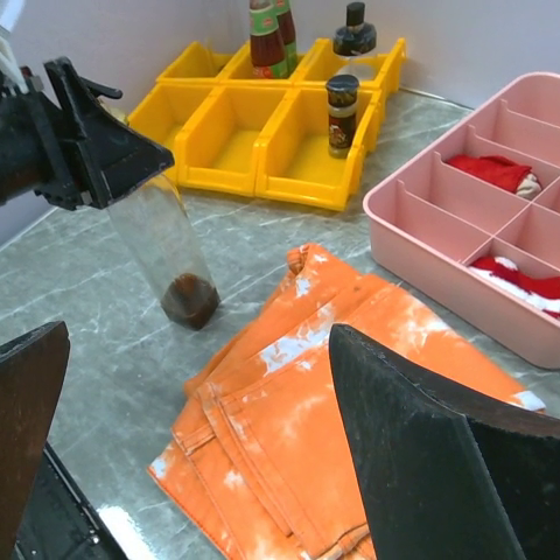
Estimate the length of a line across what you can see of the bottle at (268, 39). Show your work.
Physical size ≈ 4.6 cm
Endpoints: (250, 40), (282, 39)
Size in pixels = √((282 - 250)² + (40 - 39)²) = 32 px
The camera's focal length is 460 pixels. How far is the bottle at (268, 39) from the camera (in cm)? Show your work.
Distance from the camera = focal length × physical size / size in pixels = 460 × 4.6 / 32 = 66.1 cm
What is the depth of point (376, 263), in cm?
53.0
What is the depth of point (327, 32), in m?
0.778
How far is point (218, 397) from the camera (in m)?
0.420
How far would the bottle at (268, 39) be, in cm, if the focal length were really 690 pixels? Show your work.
Distance from the camera = focal length × physical size / size in pixels = 690 × 4.6 / 32 = 99.2 cm
